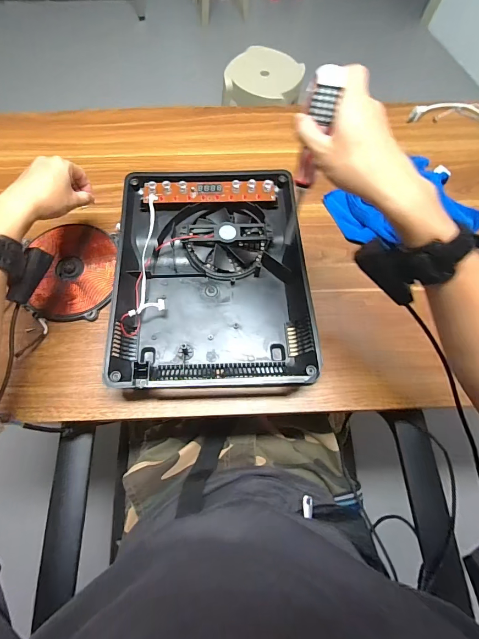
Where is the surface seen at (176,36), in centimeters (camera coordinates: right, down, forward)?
(-39.0, -174.6, 191.1)

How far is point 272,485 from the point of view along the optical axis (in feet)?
1.847

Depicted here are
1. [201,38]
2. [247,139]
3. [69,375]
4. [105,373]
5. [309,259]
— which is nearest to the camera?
[105,373]

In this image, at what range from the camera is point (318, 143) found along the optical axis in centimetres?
31.8

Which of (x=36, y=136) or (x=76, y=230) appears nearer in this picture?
(x=76, y=230)

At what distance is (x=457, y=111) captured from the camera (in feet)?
2.348

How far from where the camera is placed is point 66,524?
0.504m

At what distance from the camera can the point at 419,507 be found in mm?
542

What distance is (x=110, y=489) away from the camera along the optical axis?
0.715 metres

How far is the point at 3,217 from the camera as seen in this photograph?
1.132ft

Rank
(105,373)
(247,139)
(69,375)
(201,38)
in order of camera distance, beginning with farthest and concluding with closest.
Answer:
1. (201,38)
2. (247,139)
3. (69,375)
4. (105,373)

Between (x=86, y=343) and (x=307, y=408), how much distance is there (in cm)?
32.5

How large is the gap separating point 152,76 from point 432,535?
2.553m

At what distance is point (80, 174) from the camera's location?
452 mm

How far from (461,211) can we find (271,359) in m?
0.370

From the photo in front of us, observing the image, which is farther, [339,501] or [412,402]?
[339,501]

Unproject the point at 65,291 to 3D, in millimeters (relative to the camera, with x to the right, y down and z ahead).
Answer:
(-266, -46, 504)

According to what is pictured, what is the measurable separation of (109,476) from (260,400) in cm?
42.1

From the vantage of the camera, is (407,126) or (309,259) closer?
(309,259)

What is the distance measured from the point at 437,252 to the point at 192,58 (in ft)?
7.664

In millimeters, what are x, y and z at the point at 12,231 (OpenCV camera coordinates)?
(-247, -97, 348)

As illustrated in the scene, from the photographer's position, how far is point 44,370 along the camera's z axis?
47.8cm

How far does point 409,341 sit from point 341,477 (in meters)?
0.268
